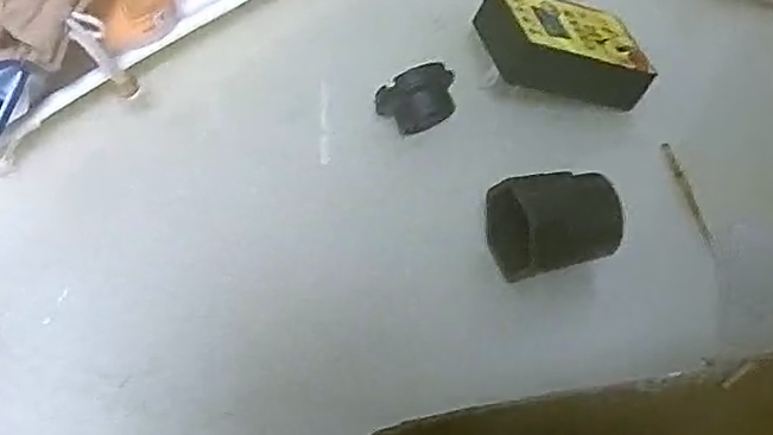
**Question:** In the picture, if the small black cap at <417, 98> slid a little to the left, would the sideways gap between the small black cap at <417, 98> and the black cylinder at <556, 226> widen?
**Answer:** yes

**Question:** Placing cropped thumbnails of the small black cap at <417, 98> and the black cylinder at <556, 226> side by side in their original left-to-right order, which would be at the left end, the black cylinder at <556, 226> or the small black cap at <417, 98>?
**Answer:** the small black cap

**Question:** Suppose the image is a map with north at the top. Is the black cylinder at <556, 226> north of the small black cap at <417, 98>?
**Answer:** no

